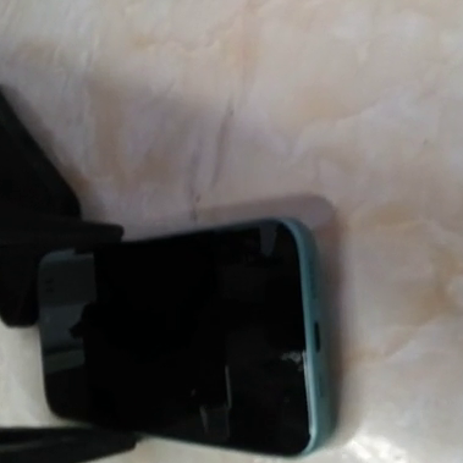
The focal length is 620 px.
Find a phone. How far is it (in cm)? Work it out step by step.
Pixel: (185, 336)
Edges: (173, 236), (191, 442)
Span in pixels = sqrt((191 - 173)**2 + (442 - 236)**2) = 207 px
Physical span ~ 6.8 cm
Distance = focal length * physical span / span in pixels = 620 * 6.8 / 207 = 20.4 cm
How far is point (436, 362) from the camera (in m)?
0.16
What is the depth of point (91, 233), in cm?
21.8
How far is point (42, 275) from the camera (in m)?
0.26
